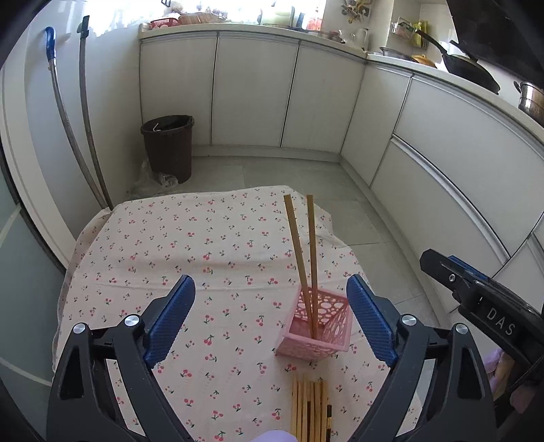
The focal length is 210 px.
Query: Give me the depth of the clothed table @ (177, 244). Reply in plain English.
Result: The camera sees the clothed table @ (177, 244) at a depth of 376 millimeters.
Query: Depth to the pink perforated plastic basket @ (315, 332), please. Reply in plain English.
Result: The pink perforated plastic basket @ (315, 332) is at a depth of 249 millimeters.
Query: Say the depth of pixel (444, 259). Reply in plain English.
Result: In camera coordinates, pixel (444, 259) has a depth of 113 millimeters.
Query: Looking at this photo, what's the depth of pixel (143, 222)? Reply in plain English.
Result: From the look of it, pixel (143, 222) is 407 millimeters from the camera.
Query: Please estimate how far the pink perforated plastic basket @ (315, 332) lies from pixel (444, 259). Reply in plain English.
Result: The distance from the pink perforated plastic basket @ (315, 332) to pixel (444, 259) is 194 millimeters.
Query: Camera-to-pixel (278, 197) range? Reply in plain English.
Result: Along the camera's viewing axis, pixel (278, 197) is 527 millimeters out.
